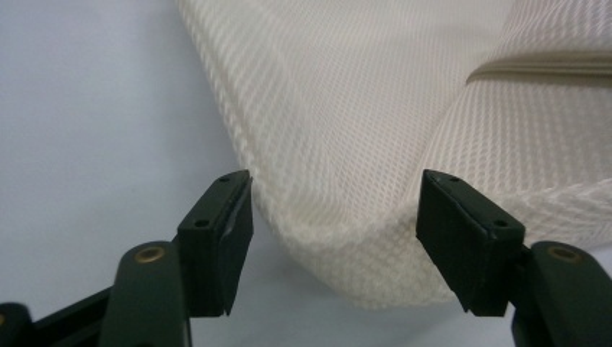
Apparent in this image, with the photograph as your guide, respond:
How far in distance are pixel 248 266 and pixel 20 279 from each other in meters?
0.090

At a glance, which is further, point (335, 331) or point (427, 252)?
point (335, 331)

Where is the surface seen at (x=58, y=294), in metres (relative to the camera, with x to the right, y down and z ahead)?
(-0.100, 0.049, 0.125)

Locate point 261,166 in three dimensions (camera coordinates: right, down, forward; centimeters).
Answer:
(-1.8, -0.3, 12.5)

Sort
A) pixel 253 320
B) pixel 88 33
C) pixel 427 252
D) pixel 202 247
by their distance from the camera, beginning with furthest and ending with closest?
pixel 88 33 > pixel 253 320 > pixel 427 252 > pixel 202 247

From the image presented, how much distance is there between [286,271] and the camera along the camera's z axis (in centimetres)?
15.0

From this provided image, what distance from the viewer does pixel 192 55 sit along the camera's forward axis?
0.198 m

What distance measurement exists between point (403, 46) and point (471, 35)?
0.254 ft

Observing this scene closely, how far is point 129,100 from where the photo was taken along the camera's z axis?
0.173 metres

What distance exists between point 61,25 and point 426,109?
0.771 ft

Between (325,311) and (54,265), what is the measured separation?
0.118 m

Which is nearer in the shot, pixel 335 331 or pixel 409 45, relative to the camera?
pixel 335 331

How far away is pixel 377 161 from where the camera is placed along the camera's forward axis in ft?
0.604

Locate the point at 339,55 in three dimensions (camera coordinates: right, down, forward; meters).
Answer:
(0.023, -0.081, 0.214)

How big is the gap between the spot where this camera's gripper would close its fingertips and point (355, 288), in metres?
0.036

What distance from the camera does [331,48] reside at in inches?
8.43

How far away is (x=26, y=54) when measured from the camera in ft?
0.565

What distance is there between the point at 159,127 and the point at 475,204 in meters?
0.156

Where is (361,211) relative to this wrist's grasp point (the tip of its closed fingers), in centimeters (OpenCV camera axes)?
(2.0, 1.3, 5.2)

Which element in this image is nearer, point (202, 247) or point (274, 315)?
point (202, 247)

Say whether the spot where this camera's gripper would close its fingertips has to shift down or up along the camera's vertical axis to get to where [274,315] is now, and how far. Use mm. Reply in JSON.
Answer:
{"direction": "down", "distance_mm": 56}

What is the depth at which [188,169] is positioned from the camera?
0.162 m

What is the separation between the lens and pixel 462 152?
191 millimetres

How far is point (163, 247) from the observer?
0.226 ft

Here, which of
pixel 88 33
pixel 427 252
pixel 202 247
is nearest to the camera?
pixel 202 247

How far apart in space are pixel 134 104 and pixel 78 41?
0.057 meters

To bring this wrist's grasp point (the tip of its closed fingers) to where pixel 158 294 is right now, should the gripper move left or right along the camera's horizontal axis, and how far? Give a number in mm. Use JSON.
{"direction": "left", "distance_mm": 37}
